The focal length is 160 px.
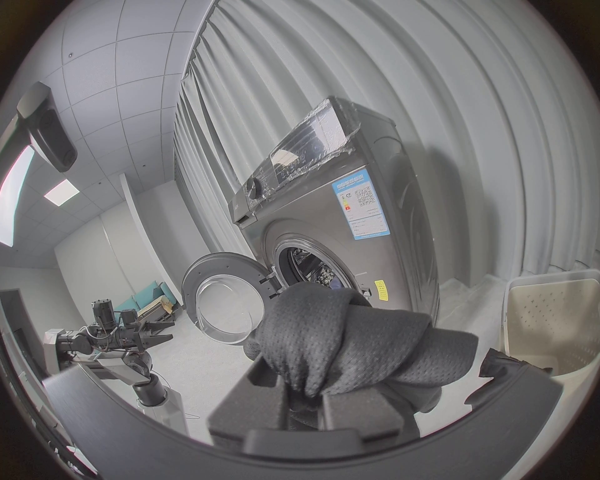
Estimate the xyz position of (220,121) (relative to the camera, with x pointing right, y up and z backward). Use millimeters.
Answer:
(-743, 1097, -1208)

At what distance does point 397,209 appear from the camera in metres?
0.254

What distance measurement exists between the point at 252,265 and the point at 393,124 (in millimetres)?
710

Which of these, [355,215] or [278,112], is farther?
[278,112]

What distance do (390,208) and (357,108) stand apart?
194mm

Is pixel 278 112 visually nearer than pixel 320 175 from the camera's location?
No

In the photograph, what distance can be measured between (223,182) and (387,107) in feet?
4.929

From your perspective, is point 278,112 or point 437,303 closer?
point 437,303

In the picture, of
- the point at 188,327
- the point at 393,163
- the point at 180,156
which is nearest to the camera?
the point at 393,163

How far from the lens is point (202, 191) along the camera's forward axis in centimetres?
189.5

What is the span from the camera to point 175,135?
1934mm

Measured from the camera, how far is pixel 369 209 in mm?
250

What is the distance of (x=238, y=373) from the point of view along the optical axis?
781 mm

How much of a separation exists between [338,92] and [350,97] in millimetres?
63

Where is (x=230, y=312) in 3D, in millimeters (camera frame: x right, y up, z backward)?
(-306, -323, -643)

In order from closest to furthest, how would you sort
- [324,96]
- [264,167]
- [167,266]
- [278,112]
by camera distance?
[264,167], [324,96], [278,112], [167,266]

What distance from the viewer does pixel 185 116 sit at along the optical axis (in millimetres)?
1412

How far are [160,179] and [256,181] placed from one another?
15.151ft

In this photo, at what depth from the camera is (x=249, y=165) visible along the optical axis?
4.133ft

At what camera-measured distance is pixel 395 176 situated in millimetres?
284

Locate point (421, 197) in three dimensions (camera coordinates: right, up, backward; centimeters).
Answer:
(39.1, 13.5, -44.4)

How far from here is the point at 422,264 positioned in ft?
1.104

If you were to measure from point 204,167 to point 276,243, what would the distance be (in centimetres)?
161.8
